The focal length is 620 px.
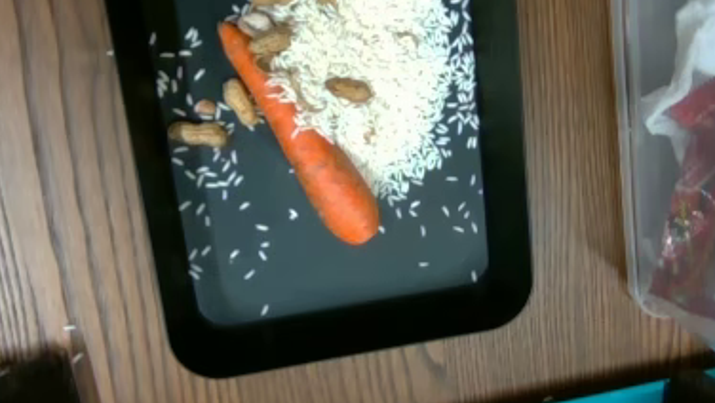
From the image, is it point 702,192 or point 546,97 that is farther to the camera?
point 546,97

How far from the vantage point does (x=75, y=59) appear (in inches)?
11.78

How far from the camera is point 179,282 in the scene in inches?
13.00

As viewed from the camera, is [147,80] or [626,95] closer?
[147,80]

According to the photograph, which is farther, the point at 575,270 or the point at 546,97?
the point at 575,270

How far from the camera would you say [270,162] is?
0.324m

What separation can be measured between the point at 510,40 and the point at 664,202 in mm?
126

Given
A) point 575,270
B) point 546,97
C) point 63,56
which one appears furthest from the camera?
point 575,270

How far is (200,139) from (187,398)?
5.76 inches

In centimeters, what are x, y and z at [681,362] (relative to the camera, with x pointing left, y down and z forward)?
(-21.0, 10.4, 39.7)

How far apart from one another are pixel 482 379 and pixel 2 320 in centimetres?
26.8

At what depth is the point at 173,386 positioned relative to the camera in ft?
1.137

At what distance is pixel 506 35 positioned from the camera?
1.077ft

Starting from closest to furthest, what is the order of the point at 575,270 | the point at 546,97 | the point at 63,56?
1. the point at 63,56
2. the point at 546,97
3. the point at 575,270

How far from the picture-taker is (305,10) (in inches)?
11.64

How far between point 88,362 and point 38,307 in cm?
3.9

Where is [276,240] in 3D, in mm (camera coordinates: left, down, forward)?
(43, 21, 335)

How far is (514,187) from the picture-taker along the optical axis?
1.142ft

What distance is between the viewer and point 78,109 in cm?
30.5

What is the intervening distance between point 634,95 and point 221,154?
0.229 meters

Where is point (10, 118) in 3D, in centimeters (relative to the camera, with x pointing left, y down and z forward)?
(16.9, -4.0, 30.1)

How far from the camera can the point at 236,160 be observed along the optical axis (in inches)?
12.63

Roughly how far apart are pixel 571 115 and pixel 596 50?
3.8cm
